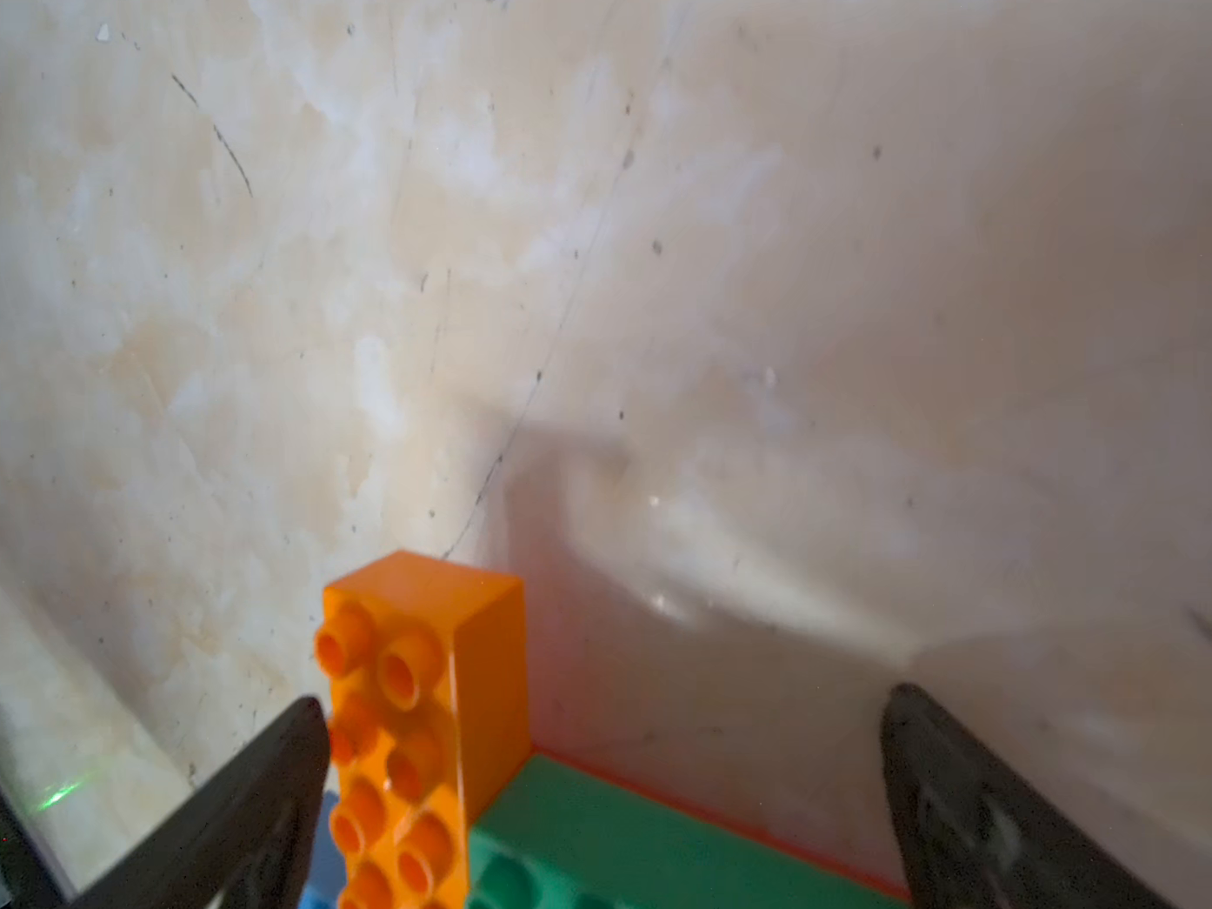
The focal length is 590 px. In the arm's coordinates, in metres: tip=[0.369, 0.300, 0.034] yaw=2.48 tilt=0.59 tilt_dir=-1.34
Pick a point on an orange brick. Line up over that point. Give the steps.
Orange brick: pixel (420, 749)
Spot straight below the gripper: (655, 660)
Gap right in the image ≈ -0.026 m
Gap up in the image ≈ -0.002 m
Image right, in the arm's axes = (cos(yaw), sin(yaw)) = (cos(2.48), sin(2.48)) = (-0.789, 0.614)
Image up, in the arm's axes = (-sin(yaw), cos(yaw)) = (-0.614, -0.789)
Move = gap right · image right + gap up · image up = -0.026 · (-0.789, 0.614) + (-0.002) · (-0.614, -0.789) = (0.022, -0.014) m
New position = tip + move = (0.369, 0.300) + (0.022, -0.014) = (0.391, 0.286) m
Length of the move = √(0.022² + (-0.014)²) = 0.026 m
Lined up to begin with (within 0.02 m)? 0.026 ≥ 0.02, so no
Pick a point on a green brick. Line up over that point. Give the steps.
Green brick: pixel (636, 850)
Spot straight below the gripper: (655, 660)
Gap right in the image ≈ 0.006 m (as if seen from straight overhead; perspective puts the point's pixel left of the landing spot)
Gap up in the image ≈ -0.019 m
Image right, in the arm's axes = (cos(yaw), sin(yaw)) = (cos(2.48), sin(2.48)) = (-0.789, 0.614)
Image up, in the arm's axes = (-sin(yaw), cos(yaw)) = (-0.614, -0.789)
Move = gap right · image right + gap up · image up = 0.006 · (-0.789, 0.614) + (-0.019) · (-0.614, -0.789) = (0.007, 0.019) m
New position = tip + move = (0.369, 0.300) + (0.007, 0.019) = (0.376, 0.319) m
Length of the move = √(0.007² + 0.019²) = 0.02025 m
Lined up to begin with (within 0.02 m)? 0.02025 ≥ 0.02, so no
